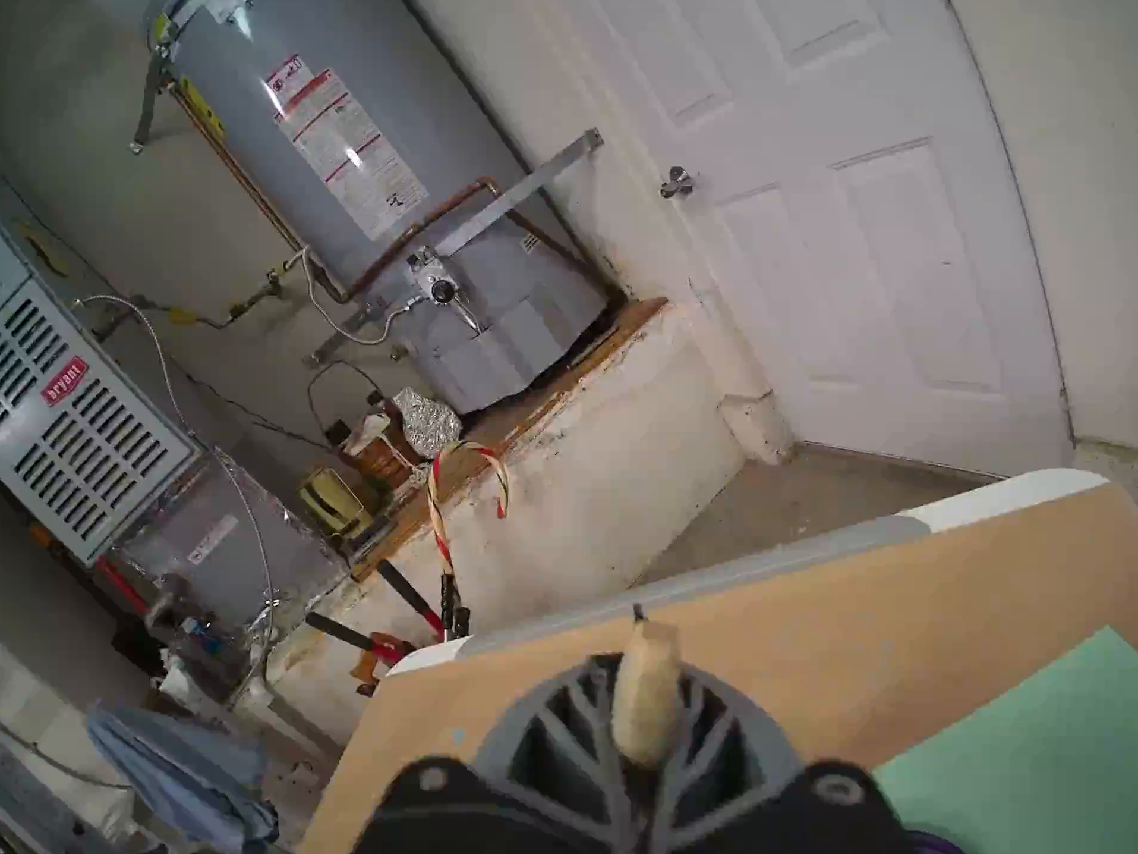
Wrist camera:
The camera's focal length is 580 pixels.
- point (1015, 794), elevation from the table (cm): 0
